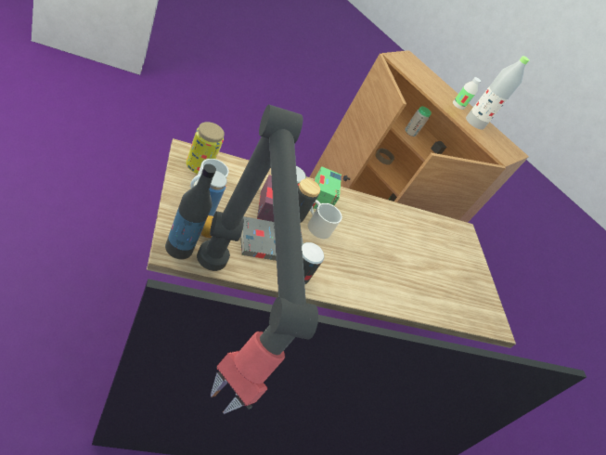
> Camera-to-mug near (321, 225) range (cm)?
about 165 centimeters
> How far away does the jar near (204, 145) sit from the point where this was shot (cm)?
about 157 centimeters
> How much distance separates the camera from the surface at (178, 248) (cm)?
about 138 centimeters
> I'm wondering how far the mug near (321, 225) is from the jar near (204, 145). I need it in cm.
about 42 centimeters
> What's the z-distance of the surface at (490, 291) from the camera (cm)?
about 185 centimeters
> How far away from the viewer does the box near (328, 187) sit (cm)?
about 173 centimeters
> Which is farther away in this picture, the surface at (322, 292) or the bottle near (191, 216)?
the surface at (322, 292)
